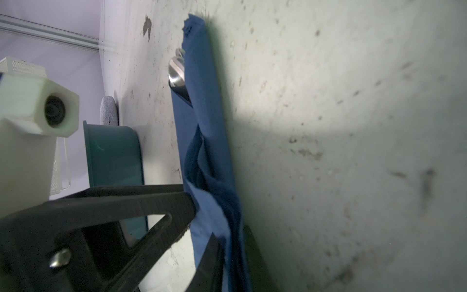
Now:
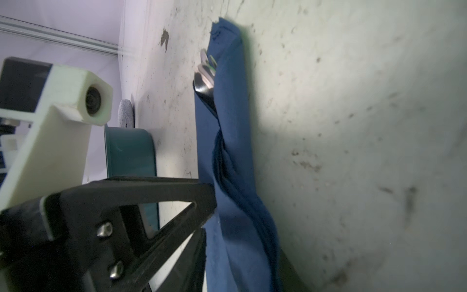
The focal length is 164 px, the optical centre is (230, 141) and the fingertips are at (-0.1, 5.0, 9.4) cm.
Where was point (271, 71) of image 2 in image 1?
[262, 51]
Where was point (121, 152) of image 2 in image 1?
[102, 151]
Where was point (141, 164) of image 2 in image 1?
[126, 163]
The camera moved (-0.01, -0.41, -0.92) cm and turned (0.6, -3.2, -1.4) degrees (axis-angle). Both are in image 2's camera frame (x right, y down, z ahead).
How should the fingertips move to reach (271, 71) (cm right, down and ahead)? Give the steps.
In image 1: (262, 51)
Lens distortion: small
Corrected for the turn = (262, 51) rotated by (-0.6, 3.2, 1.4) degrees = (274, 53)
Shift in y = 53 - 71 = -18 px
Pixels from centre = 53 - 141 = -88 px
Depth = (focal length * move down - pixels from centre * move ahead) / shift = (164 * (-0.41) - (-88) * (-0.92)) / (-18) = (-67.24 - 80.96) / (-18) = -148.2 / (-18) = 8.2 cm
Right of the camera ~ 2.0 cm
Down from the camera ~ -3.3 cm
Offset = (right, down, depth) - fingertips = (2.0, -3.3, 8.2) - (-0.1, 5.0, 9.4) = (2.1, -8.3, -1.2) cm
Is that point where the fingertips would close? no
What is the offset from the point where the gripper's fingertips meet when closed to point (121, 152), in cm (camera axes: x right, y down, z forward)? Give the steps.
In image 1: (102, 151)
Lens distortion: small
Corrected for the turn = (102, 151) rotated by (-0.6, 3.2, 1.4) degrees = (116, 149)
Shift in x = 116 - 121 = -5 px, too small to triangulate
Depth by eye ~ 23.9 cm
Right of the camera ~ -16.1 cm
Down from the camera ~ 1.6 cm
Offset = (right, down, depth) - fingertips = (-16.1, 1.6, 23.9) - (-0.1, 5.0, 9.4) = (-16.0, -3.4, 14.5) cm
Is that point where the fingertips would close? no
